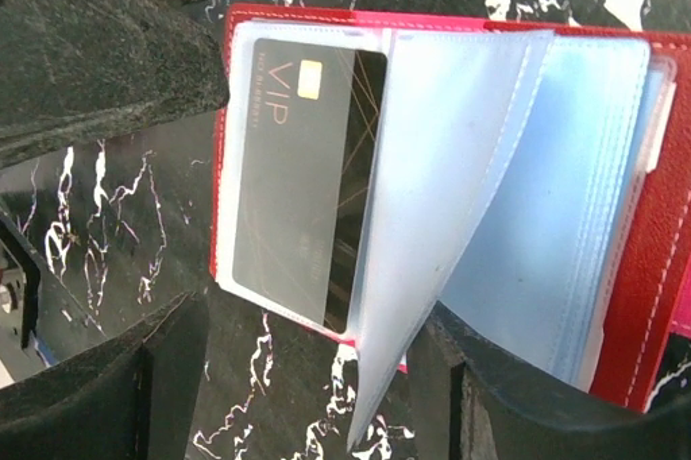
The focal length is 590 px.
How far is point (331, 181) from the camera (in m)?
0.178
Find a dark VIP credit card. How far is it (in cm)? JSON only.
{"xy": [317, 82], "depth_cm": 17.8}
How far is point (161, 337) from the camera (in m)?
0.108
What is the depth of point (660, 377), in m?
0.135
